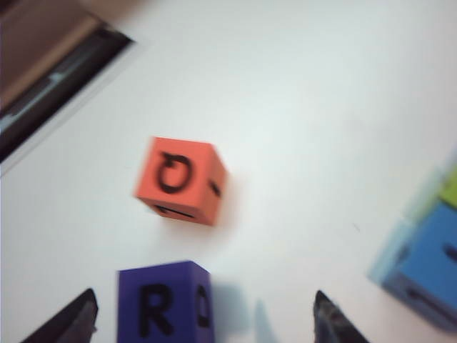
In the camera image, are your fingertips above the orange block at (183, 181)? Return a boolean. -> False.
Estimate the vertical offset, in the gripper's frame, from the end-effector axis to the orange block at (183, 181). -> The gripper should go 1.6in down.
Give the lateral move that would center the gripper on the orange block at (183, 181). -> It comes to 1.2in to the left.
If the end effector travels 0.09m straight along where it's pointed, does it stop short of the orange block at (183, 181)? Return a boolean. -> true
